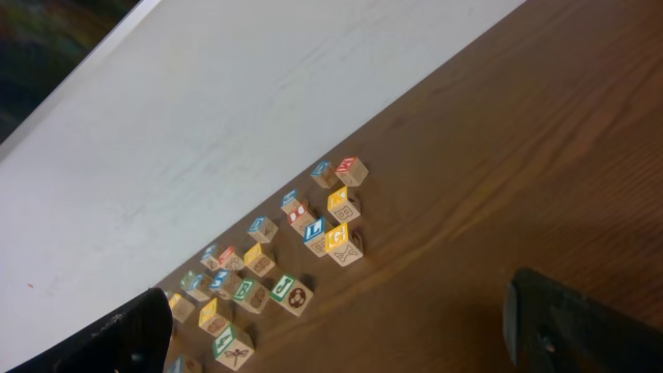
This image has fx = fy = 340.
- Does the spot at (105, 21) fall at a range of less than 84 centimetres from the camera?
1. No 2. Yes
- 2
- Which one is more in the foreground, the spot at (543, 232) or the spot at (526, 339)?
1. the spot at (526, 339) 2. the spot at (543, 232)
- 1
- how far is it the spot at (543, 232) to the spot at (526, 339)
1. 33 centimetres 2. 20 centimetres 3. 7 centimetres 4. 12 centimetres
- 2
- Ranking the spot at (231, 254) and the spot at (92, 264) by distance from the camera, which comes out farther?
1. the spot at (92, 264) 2. the spot at (231, 254)
- 1
- Which one is less deep in the scene, the spot at (280, 345) or the spot at (581, 16)?
1. the spot at (581, 16) 2. the spot at (280, 345)
- 2
- Give the 3D distance separating the spot at (105, 21) and the spot at (581, 16).
1. 111 centimetres 2. 170 centimetres 3. 72 centimetres 4. 47 centimetres
- 3
